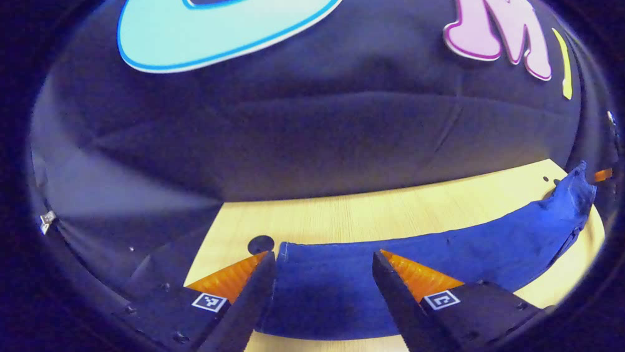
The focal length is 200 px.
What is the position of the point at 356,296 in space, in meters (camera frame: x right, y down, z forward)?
(0.061, 0.202, 0.239)

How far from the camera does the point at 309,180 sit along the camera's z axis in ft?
1.21

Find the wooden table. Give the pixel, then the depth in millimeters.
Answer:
(362, 219), 369 millimeters

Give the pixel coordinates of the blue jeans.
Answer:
[456, 256]

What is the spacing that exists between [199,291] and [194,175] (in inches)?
13.16

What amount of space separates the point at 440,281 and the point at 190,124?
1.113 feet

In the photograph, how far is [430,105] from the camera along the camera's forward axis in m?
0.22

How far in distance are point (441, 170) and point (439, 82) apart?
0.22 m

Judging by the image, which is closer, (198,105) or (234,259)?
(198,105)

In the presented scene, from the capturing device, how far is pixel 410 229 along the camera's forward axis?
1.068ft

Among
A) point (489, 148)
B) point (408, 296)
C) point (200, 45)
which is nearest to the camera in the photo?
point (408, 296)

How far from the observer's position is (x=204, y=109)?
227 mm

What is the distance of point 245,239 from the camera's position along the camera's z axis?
365 mm

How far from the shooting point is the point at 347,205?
0.41m

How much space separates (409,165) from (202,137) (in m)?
0.35

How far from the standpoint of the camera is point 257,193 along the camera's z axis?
0.42 m

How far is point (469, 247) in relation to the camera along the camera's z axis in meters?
0.25

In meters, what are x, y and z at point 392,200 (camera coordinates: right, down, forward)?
(0.166, 0.059, 0.393)

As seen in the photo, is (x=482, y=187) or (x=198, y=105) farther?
(x=482, y=187)
